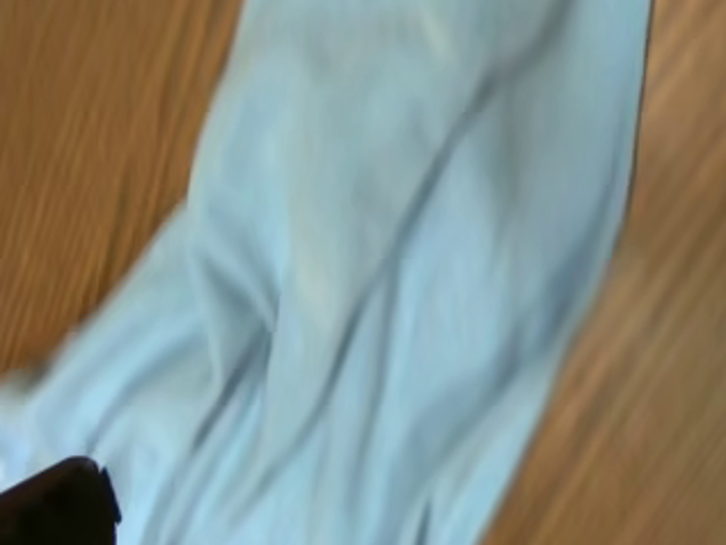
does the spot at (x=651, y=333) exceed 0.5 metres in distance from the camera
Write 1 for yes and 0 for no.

0

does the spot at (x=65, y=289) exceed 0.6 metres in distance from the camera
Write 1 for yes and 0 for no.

0

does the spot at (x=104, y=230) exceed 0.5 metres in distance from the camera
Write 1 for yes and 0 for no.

0

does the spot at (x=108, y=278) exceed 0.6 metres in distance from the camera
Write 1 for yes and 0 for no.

0

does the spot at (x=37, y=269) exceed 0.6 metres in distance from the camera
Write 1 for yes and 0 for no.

0

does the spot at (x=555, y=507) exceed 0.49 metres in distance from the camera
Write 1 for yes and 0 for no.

0

